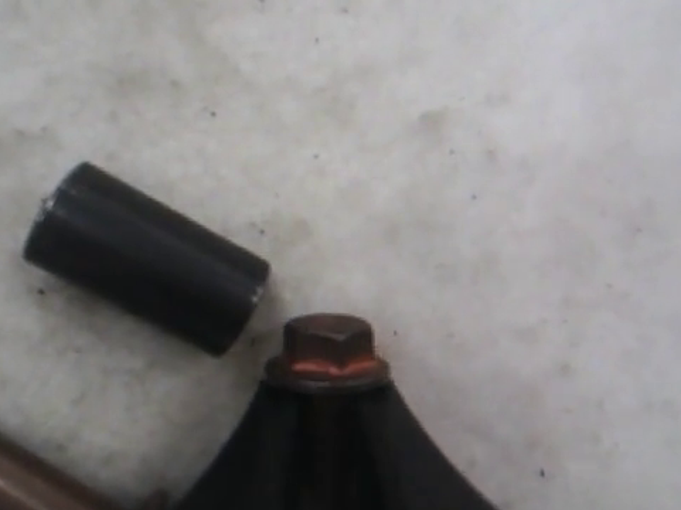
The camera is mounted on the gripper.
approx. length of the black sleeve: 33 mm
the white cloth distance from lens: 131 mm
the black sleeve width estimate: 16 mm
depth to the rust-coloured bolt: 105 mm
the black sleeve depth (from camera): 101 mm
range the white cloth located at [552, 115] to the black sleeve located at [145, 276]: 80 mm
